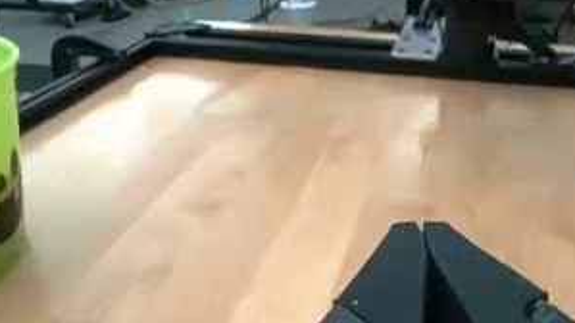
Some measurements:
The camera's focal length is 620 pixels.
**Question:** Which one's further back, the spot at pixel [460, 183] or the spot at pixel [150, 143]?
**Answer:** the spot at pixel [150, 143]

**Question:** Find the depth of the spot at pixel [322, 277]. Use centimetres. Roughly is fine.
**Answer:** approximately 36 cm

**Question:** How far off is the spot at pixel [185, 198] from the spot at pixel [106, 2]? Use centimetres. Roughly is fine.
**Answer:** approximately 461 cm

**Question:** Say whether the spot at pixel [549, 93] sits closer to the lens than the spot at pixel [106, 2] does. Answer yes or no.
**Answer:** yes

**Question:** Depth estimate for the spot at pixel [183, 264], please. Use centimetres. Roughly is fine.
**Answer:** approximately 37 cm

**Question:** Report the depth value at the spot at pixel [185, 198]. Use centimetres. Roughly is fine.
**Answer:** approximately 44 cm

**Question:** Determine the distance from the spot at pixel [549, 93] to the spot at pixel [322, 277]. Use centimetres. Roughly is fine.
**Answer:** approximately 40 cm

